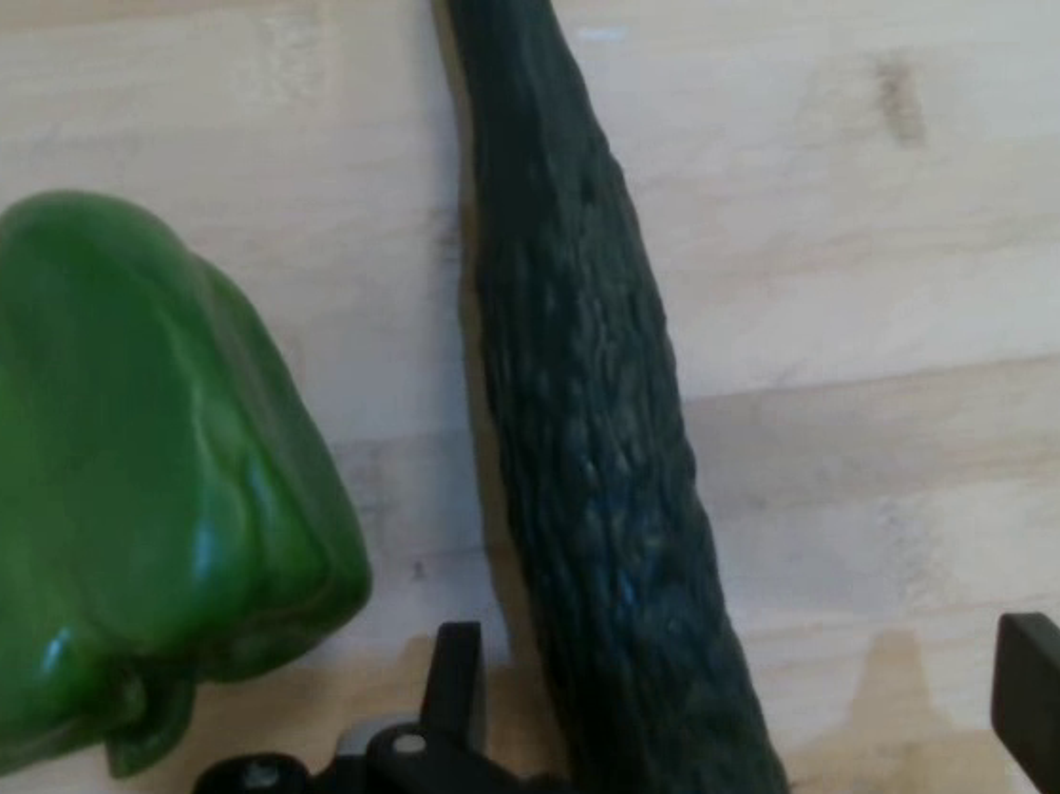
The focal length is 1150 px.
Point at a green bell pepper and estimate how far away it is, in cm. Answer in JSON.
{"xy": [135, 532], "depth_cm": 15.7}
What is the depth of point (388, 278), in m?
0.232
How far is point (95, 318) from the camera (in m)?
0.166
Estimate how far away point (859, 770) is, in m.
0.217
